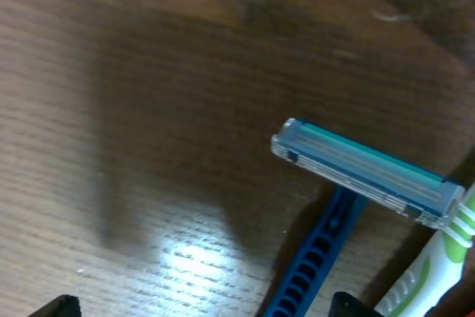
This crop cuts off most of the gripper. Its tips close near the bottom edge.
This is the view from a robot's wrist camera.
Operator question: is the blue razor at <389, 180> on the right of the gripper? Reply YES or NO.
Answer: YES
